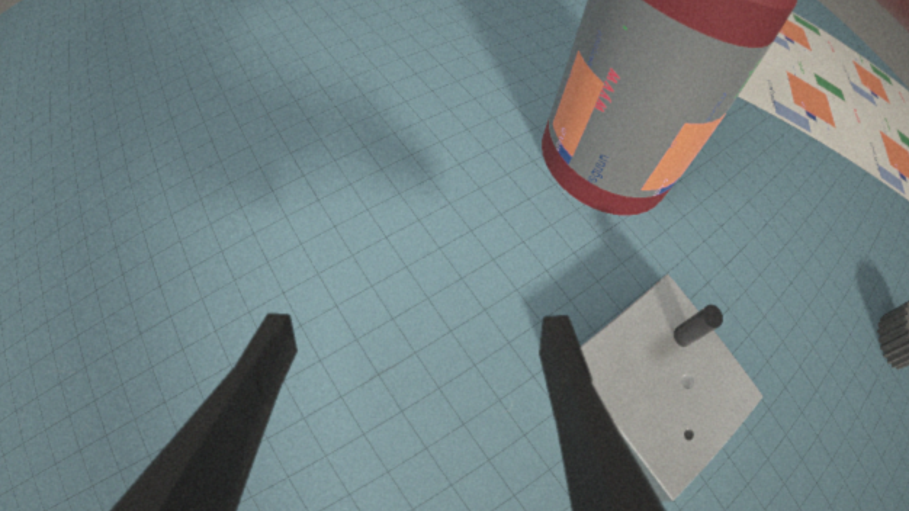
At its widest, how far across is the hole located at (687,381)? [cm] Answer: 0.6
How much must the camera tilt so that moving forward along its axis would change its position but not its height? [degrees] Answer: 62
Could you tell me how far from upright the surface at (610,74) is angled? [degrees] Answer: 0
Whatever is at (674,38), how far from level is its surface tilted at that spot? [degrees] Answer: 90
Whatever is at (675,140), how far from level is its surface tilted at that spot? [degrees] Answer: 90
